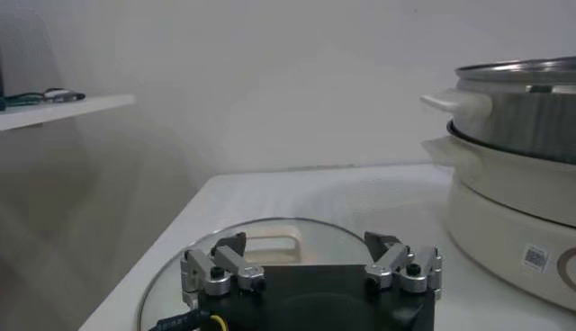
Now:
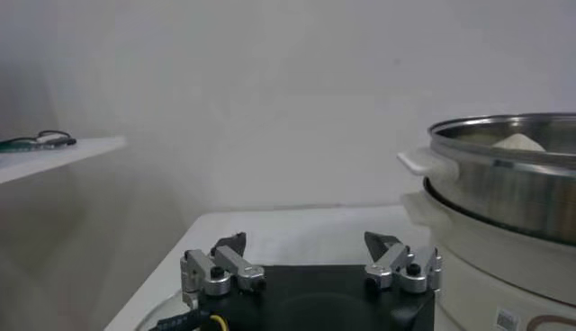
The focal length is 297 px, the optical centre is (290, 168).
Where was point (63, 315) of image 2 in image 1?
[79, 276]
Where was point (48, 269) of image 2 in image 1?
[62, 231]
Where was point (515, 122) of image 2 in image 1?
[547, 67]
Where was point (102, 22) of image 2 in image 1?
out of view
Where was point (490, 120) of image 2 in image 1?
[519, 65]
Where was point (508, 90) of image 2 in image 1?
[534, 43]
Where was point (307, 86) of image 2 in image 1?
[320, 41]
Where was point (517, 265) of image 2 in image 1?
[552, 198]
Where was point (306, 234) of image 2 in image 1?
[319, 192]
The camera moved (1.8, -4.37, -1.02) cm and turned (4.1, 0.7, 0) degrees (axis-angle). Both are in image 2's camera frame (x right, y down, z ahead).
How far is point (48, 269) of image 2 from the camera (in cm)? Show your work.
Match in image 1: (62, 231)
Lens distortion: small
Corrected for the turn = (62, 231) rotated by (-4.1, -0.7, 0) degrees = (52, 254)
Parallax in y = 254 - 269 = -15 px
Pixels from centre = 254 - 168 = 86 px
Depth = (focal length * move down - pixels from centre * move ahead) / parallax = (297 * (-4.37) - 86 * (-1.02)) / (-15) = (-1297.89 - (-87.72)) / (-15) = -1210.17 / (-15) = 80.7 cm
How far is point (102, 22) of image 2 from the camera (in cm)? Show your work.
Match in image 1: out of view, so can't triangulate
Depth by eye ≈ 62.9 cm
